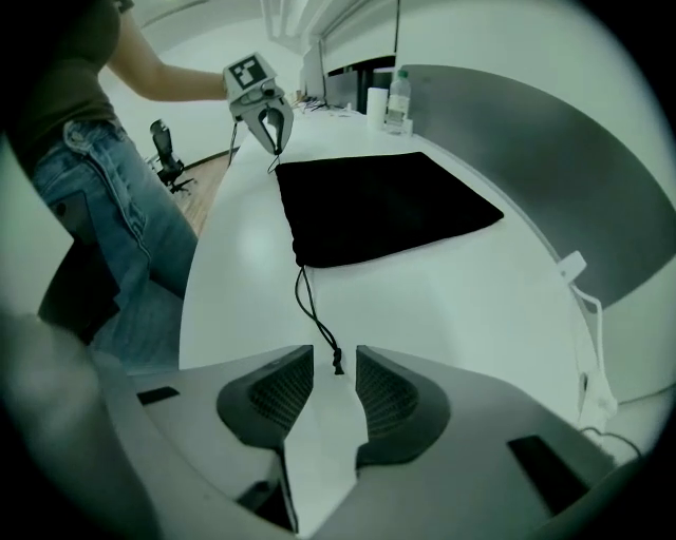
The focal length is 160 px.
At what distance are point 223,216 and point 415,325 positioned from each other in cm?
28.6

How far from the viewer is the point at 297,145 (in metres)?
0.369

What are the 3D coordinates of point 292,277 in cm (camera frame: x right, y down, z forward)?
(-4.3, 0.8, 15.1)

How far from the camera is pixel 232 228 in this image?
19.2 cm

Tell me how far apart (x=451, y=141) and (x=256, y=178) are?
1.666 ft

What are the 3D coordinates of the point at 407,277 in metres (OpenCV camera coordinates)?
(0.068, 0.008, 0.148)

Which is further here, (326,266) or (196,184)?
(196,184)

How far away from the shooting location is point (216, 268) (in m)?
0.158

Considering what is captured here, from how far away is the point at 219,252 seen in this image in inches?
6.71

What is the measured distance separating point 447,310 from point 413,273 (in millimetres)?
48

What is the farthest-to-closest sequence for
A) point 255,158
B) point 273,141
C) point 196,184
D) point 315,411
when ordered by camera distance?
point 196,184, point 255,158, point 273,141, point 315,411

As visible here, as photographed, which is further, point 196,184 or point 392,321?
point 196,184

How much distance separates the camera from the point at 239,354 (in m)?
0.112

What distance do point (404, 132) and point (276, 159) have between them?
45.2cm

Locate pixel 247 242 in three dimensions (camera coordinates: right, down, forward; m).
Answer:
(-0.108, -0.033, 0.178)

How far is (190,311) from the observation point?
13.0 cm

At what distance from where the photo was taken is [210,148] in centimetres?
243.0

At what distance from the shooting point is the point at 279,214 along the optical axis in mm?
202

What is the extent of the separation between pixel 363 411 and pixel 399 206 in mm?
227

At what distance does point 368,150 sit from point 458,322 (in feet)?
1.306

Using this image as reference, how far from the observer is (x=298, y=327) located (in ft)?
0.412

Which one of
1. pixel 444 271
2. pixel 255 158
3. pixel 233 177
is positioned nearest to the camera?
pixel 444 271

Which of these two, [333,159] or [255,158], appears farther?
[255,158]
